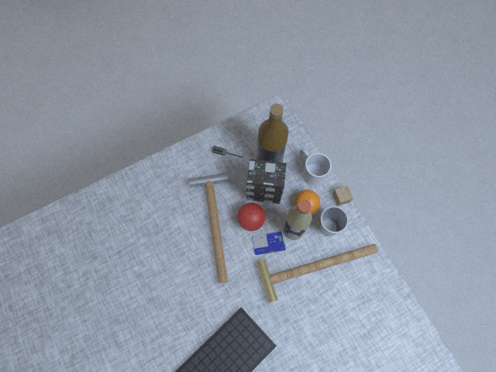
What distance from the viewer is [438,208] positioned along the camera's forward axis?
2.035 m

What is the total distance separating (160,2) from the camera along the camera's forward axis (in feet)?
7.879

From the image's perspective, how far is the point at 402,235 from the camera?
6.535ft

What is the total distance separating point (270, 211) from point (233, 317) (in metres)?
0.303

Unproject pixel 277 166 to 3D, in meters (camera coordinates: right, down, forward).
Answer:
(0.076, -0.050, 1.124)

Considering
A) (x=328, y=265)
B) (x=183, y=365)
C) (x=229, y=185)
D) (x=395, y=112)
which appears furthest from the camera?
(x=395, y=112)

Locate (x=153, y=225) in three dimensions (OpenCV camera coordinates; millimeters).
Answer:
(-262, 110, 1223)

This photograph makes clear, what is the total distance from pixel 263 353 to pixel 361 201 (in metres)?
1.111

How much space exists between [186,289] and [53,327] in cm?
35.0

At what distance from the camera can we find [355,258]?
1.179 m

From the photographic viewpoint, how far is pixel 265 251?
1201 millimetres

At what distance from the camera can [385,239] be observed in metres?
1.985

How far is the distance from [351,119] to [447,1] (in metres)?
0.930

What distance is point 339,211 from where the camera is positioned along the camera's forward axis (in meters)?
1.161

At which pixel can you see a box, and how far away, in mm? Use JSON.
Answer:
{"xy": [265, 180], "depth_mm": 1111}

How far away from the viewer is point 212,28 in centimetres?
235.0

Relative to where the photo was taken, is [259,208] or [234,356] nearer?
[234,356]

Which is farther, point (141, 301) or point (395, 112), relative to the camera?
point (395, 112)
